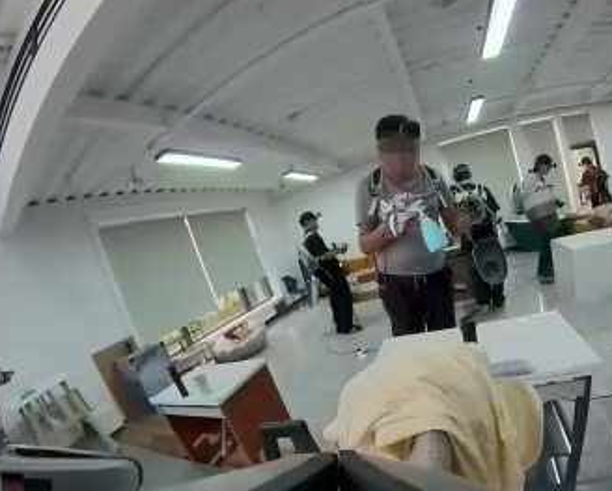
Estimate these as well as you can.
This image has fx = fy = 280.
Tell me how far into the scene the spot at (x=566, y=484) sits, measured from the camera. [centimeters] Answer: 47.3 cm.
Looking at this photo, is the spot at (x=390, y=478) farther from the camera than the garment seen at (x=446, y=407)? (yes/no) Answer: No.
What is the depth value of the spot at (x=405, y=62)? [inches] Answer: 113.0 in.
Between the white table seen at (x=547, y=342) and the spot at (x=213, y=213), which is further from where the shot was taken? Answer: The spot at (x=213, y=213).
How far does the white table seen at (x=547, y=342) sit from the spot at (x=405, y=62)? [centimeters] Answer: 324.4 cm.
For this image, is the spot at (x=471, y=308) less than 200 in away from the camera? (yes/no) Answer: Yes.
